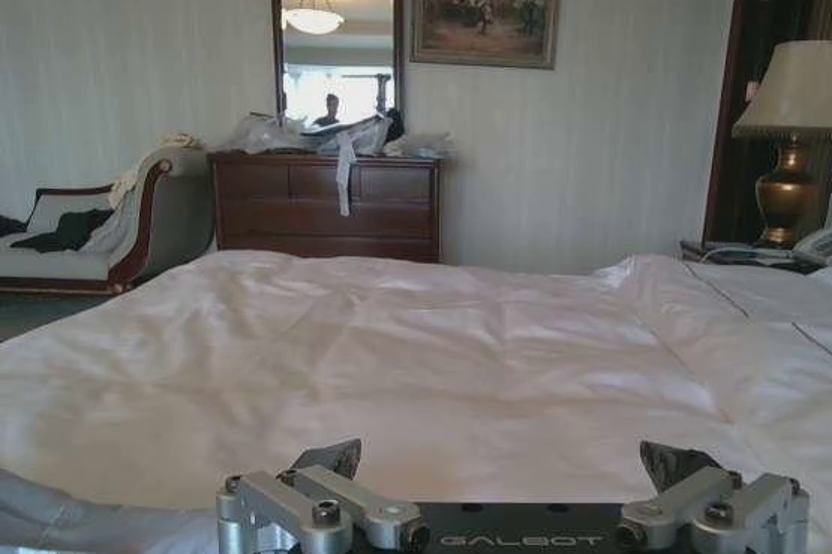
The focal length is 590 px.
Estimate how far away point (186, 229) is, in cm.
313.1
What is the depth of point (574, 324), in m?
1.09
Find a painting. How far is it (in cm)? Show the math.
Location: (484, 12)
Edges: (416, 9), (557, 11)
Size in pixels = √((557 − 416)² + (11 − 9)²) = 141 px
Real size ≈ 77.5 cm
Depth = focal length × real size ÷ size in pixels = 590 × 77.5 ÷ 141 = 324.3 cm
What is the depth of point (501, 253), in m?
3.59
